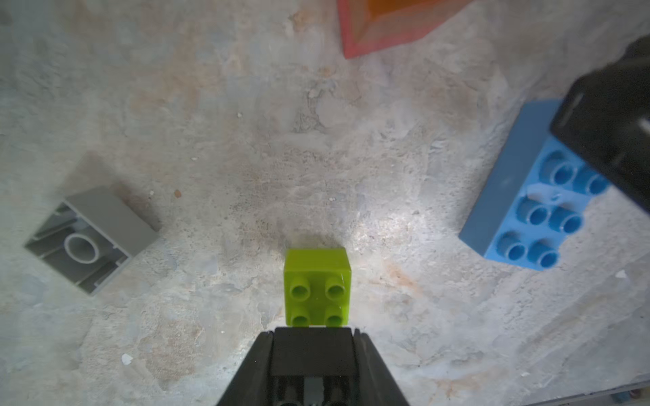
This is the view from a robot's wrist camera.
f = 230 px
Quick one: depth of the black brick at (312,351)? about 7.8 centimeters
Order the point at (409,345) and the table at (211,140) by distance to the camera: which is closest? the table at (211,140)
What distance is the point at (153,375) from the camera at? about 14.8 centimeters
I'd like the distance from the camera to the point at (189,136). about 9.7 centimeters
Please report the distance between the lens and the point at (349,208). about 11.0 centimeters
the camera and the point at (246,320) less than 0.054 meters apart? no
